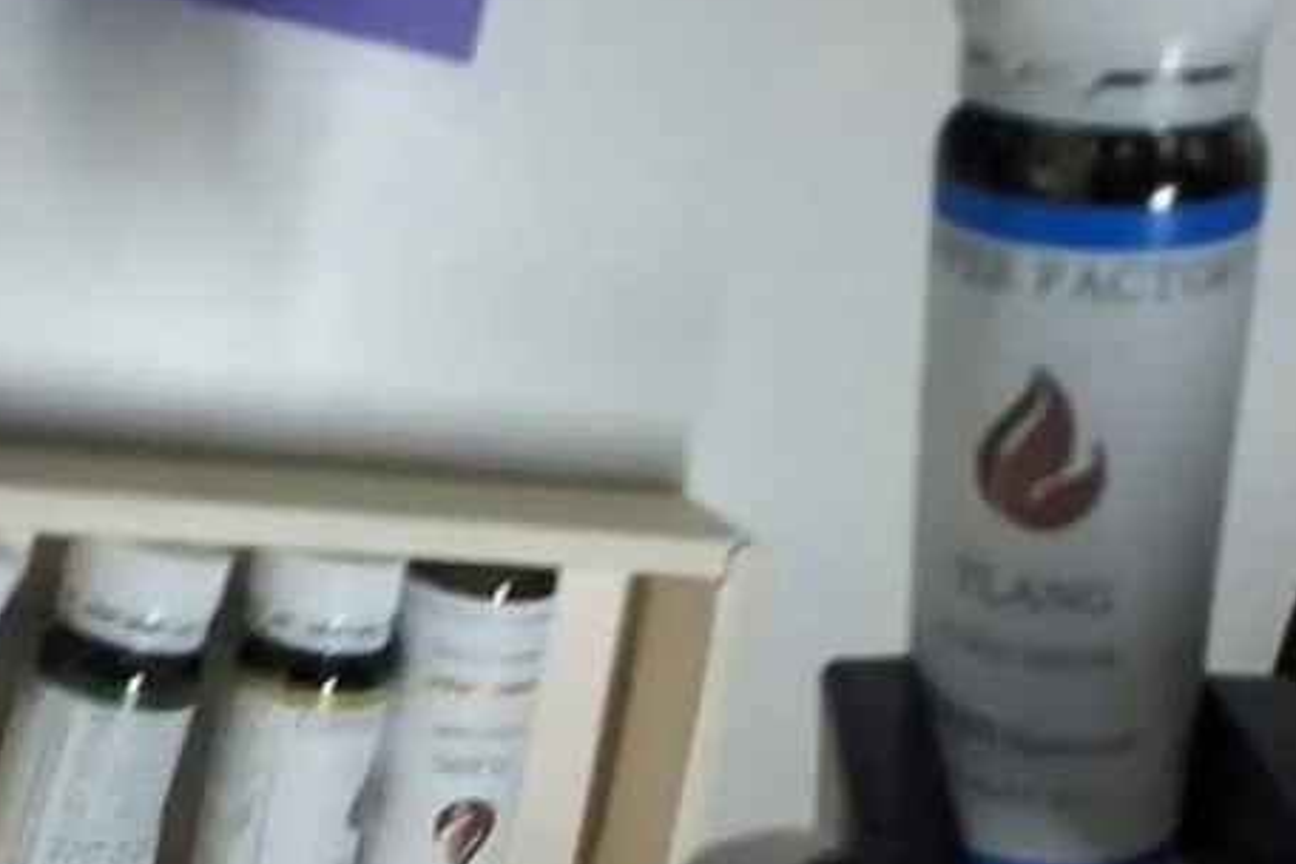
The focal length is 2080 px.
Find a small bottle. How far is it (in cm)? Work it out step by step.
Pixel: (1095, 396)
Edge pixels: (924, 383), (1234, 401)
Apparent span = √((1234 - 924)² + (401 - 383)²) = 311 px
True span ≈ 2.2 cm
Depth = focal length · true span / apparent span = 2080 · 2.2 / 311 = 14.7 cm
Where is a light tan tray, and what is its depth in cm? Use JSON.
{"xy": [569, 521], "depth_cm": 30.9}
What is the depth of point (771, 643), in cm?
35.8
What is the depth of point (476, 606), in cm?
30.5
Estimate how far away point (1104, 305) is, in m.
0.14
